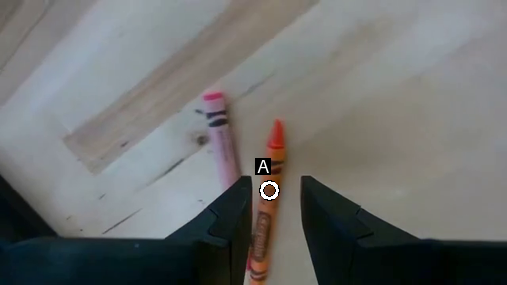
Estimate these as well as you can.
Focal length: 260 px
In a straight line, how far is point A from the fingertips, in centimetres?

0.9

